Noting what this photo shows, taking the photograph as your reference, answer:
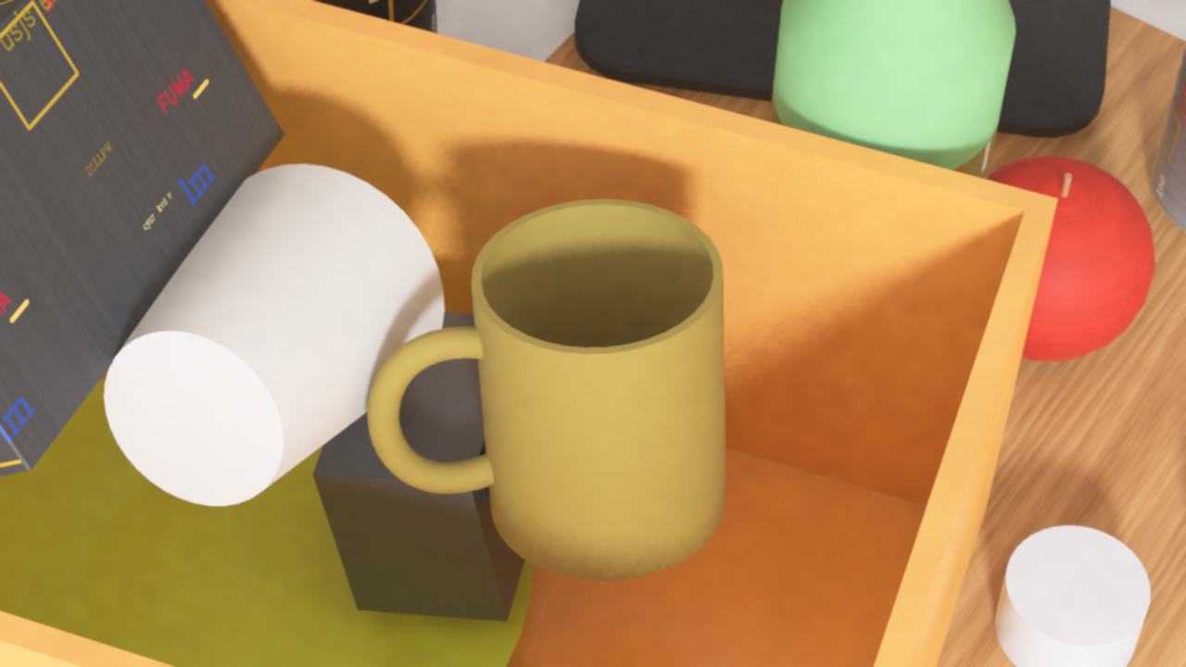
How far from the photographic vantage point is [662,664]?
0.942m

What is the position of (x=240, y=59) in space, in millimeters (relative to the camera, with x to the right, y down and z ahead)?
(-115, -90, 889)

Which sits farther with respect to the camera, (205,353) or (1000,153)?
(1000,153)

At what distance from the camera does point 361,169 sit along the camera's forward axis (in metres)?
0.949

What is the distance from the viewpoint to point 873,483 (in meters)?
0.986

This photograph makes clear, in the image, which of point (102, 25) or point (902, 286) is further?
point (902, 286)

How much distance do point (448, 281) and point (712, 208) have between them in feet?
0.403

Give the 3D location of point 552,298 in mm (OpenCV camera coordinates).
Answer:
(-13, -11, 876)

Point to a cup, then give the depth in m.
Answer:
(271, 333), 0.805 m

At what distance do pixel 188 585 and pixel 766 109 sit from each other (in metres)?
0.320

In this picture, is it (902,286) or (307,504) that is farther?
(307,504)

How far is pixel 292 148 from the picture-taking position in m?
0.954

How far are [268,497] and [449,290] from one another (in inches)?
3.90

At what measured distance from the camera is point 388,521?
894mm

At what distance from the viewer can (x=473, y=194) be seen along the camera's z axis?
3.081ft

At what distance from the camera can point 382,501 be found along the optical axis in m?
0.887

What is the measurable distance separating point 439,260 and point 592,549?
0.539 feet

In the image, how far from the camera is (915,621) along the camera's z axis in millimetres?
757
